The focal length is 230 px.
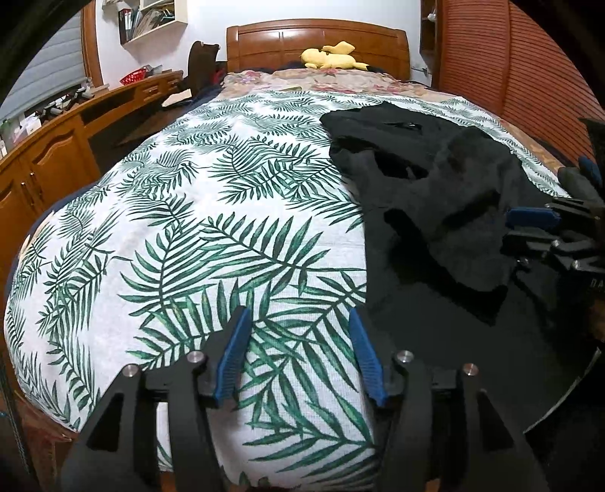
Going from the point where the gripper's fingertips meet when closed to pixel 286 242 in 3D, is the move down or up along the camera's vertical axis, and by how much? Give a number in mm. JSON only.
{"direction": "up", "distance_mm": 42}

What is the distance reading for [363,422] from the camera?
8.3cm

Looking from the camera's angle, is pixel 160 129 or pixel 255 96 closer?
pixel 255 96

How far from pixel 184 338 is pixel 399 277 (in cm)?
13.1

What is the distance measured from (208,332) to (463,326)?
14.3 cm

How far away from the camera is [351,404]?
8.8cm

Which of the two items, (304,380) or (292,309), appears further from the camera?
(292,309)

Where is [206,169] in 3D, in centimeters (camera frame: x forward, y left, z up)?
(29.1, 13.2, 11.6)

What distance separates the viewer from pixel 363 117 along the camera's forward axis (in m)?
0.414

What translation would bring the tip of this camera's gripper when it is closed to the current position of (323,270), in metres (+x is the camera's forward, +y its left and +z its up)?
(0.021, -0.015, 0.023)

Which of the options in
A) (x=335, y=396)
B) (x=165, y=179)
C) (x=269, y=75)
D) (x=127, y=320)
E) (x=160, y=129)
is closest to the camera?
(x=335, y=396)

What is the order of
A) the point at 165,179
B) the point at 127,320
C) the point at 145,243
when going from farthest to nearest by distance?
the point at 165,179 > the point at 145,243 > the point at 127,320

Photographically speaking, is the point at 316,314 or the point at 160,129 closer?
the point at 316,314

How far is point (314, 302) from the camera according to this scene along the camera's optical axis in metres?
0.131

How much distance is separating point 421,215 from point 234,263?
0.126m

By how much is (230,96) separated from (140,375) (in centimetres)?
110.9

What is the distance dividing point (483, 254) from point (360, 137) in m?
0.213

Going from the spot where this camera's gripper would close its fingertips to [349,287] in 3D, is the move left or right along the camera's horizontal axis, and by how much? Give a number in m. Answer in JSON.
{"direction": "right", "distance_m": 0.030}

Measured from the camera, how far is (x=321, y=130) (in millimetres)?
389

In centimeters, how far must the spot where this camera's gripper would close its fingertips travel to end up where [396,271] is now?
6.5

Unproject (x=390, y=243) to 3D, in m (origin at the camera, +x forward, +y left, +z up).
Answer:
(0.152, -0.062, 0.006)

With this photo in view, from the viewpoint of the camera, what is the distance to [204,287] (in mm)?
139

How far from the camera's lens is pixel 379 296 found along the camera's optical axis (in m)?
0.128

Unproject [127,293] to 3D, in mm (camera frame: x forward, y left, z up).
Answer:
(132, 126, -30)

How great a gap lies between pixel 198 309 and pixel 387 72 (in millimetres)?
2039

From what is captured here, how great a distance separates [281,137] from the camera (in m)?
0.358

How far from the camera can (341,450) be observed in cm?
7.5
